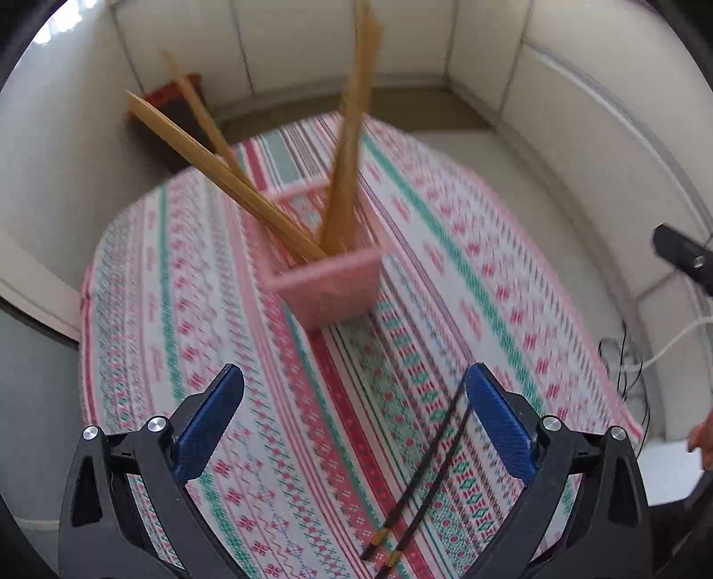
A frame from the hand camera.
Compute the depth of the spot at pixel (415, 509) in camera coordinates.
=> 17.4 centimetres
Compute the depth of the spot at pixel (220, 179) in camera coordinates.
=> 14.1 centimetres
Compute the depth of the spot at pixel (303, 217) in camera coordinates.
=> 20.4 centimetres
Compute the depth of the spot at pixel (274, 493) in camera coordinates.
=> 18.1 centimetres
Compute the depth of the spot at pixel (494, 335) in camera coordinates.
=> 23.8 centimetres
